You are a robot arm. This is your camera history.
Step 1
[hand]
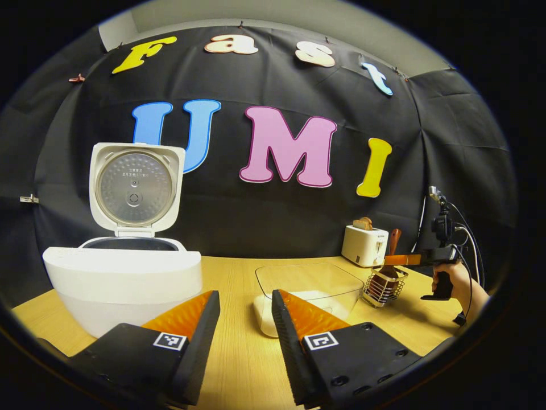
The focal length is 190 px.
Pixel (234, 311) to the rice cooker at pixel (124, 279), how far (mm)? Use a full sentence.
Between pixel (234, 311) and the rice cooker at pixel (124, 279), the distance is 289 mm.
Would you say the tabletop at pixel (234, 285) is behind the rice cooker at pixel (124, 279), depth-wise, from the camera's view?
yes
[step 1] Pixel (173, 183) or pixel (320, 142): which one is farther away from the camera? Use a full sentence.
Comparing how far pixel (173, 183) and pixel (320, 142) are from the camera, the farther is pixel (320, 142).
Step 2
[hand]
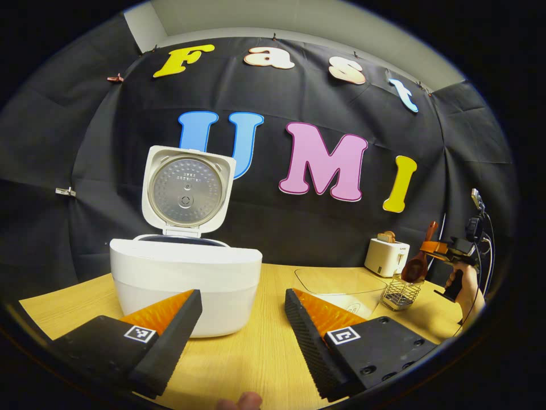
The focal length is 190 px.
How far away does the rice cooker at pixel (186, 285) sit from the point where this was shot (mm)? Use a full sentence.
The camera is separated from the rice cooker at pixel (186, 285) by 179 mm.
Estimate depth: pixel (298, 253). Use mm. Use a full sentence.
The camera's distance to pixel (298, 253) comes out to 736 mm.
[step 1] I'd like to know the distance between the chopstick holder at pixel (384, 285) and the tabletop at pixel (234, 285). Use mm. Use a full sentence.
The distance from the chopstick holder at pixel (384, 285) to the tabletop at pixel (234, 285) is 413 mm.
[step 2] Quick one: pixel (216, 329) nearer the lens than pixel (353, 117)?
yes
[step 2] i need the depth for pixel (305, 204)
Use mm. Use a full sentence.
As far as I can tell, pixel (305, 204) is 693 mm from the camera.
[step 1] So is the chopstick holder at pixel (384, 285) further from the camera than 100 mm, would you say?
yes
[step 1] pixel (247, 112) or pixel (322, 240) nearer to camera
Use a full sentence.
Out of pixel (247, 112) and pixel (322, 240), closest to the camera is pixel (247, 112).
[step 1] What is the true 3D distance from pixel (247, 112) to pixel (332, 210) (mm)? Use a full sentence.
The 3D distance between pixel (247, 112) and pixel (332, 210) comes to 530 mm.
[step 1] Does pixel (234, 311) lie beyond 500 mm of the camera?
no
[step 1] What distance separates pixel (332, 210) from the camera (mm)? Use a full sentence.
The camera's distance to pixel (332, 210) comes out to 723 mm.
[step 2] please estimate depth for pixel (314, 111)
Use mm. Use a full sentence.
Pixel (314, 111) is at a depth of 632 mm.
